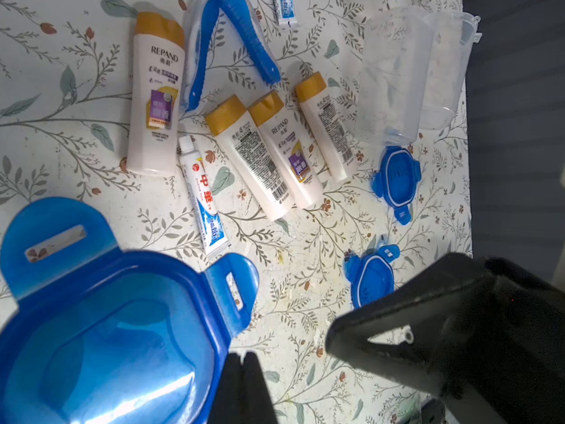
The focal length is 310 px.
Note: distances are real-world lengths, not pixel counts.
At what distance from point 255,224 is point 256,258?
1.29 inches

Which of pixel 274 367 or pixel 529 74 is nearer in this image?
pixel 274 367

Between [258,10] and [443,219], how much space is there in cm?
45.6

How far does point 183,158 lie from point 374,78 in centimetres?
28.0

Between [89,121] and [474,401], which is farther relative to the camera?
[89,121]

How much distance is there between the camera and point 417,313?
12.9 cm

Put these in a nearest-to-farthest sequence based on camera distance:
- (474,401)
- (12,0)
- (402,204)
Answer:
(474,401) < (12,0) < (402,204)

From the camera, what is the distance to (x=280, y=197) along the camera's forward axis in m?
0.304

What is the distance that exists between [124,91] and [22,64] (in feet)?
0.223

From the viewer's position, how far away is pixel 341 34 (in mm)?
398

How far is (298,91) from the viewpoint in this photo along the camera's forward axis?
13.27 inches

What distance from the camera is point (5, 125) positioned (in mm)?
176

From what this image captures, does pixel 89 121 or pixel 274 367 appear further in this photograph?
pixel 274 367

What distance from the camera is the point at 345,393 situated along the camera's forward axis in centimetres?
41.8

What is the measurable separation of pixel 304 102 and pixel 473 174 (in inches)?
20.23

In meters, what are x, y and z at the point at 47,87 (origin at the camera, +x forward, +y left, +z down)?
(0.191, 0.168, -0.083)

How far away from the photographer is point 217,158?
0.937ft

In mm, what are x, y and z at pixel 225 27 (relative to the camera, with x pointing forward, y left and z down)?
(285, 57, -169)

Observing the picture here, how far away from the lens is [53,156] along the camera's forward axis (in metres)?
0.195

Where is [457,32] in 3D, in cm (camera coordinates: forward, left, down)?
(44.5, -23.3, -23.0)

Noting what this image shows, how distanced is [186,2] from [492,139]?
2.115 feet

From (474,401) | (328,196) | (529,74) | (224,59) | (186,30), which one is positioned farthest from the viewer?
(529,74)

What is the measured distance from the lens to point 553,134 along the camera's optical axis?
603 millimetres
